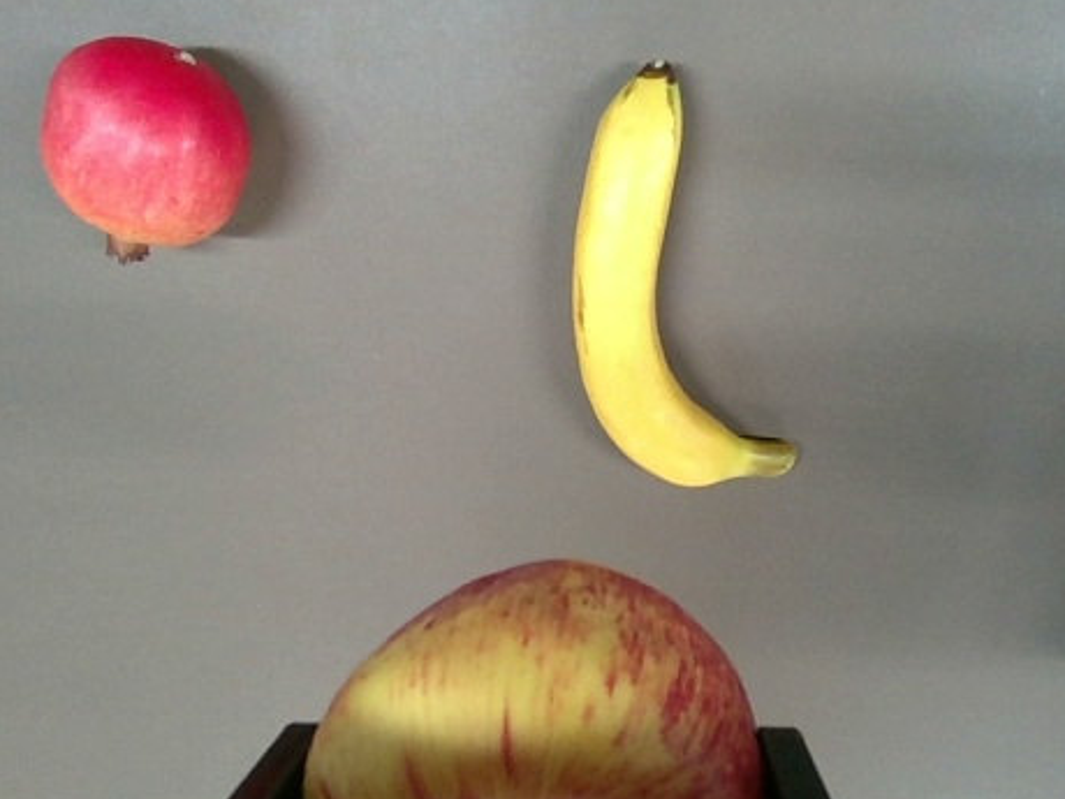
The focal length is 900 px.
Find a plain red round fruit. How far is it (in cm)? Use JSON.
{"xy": [144, 135], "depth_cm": 33.0}
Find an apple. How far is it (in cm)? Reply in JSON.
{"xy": [535, 790], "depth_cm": 11.6}
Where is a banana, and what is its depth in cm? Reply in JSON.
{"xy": [649, 415], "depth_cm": 40.1}
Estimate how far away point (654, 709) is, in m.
0.121
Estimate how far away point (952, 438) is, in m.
0.435
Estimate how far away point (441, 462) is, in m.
0.455
